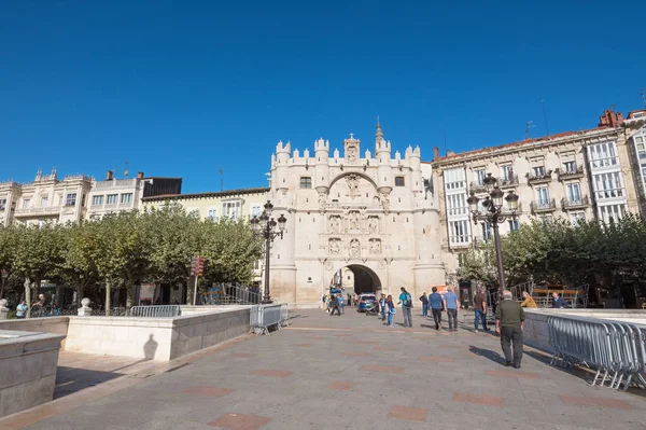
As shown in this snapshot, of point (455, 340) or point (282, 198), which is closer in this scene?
point (455, 340)

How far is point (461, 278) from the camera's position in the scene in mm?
36969

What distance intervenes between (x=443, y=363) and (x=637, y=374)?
3451 mm

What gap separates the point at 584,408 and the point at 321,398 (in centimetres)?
380

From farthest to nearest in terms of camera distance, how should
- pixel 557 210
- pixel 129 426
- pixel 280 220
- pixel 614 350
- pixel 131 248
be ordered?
1. pixel 557 210
2. pixel 131 248
3. pixel 280 220
4. pixel 614 350
5. pixel 129 426

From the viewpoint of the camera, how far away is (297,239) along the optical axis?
38688 mm

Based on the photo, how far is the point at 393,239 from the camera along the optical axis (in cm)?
3966

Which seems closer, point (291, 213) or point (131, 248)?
point (131, 248)

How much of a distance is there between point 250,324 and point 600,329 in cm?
1095

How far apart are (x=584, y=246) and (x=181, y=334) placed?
2709 cm

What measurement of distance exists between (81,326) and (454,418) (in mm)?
9776

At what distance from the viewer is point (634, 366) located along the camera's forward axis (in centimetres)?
575

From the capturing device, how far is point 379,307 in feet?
83.0

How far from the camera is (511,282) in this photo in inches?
1209

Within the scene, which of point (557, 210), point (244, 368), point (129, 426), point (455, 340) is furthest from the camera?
point (557, 210)

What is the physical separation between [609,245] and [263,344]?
83.6ft

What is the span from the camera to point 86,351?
934cm

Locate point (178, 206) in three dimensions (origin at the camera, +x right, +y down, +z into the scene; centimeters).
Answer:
(-1256, -75, 3008)

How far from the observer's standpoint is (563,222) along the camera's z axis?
28031 millimetres

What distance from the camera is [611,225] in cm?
2602

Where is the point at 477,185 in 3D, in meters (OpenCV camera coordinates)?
(17.79, -3.35, 39.94)

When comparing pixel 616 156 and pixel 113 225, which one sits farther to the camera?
pixel 616 156

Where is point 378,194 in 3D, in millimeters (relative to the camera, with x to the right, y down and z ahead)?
(6543, -2414, 40938)
